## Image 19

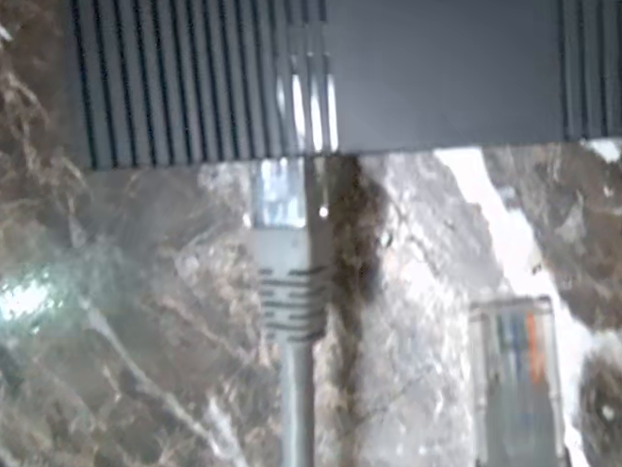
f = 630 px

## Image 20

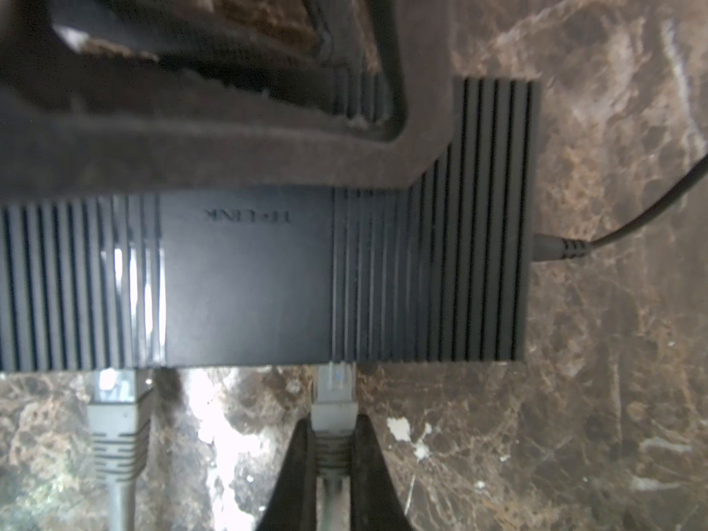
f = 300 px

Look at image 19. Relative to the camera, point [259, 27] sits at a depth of 11.4 cm.
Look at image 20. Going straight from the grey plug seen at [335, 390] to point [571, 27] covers 13.2 cm.
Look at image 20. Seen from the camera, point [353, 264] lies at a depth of 6.9 cm.
